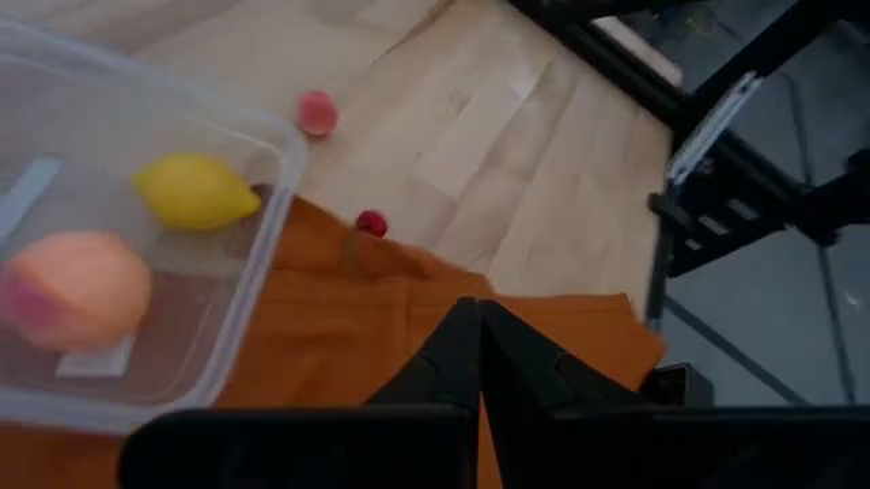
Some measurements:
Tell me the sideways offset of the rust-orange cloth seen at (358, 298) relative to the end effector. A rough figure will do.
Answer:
left by 61 mm
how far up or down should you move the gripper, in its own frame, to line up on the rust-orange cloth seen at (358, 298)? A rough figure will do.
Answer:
down by 68 mm
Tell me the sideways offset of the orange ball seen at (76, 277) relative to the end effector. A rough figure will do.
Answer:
left by 163 mm
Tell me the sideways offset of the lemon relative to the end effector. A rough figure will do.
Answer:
left by 139 mm
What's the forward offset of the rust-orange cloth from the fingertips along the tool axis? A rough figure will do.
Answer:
approximately 153 mm
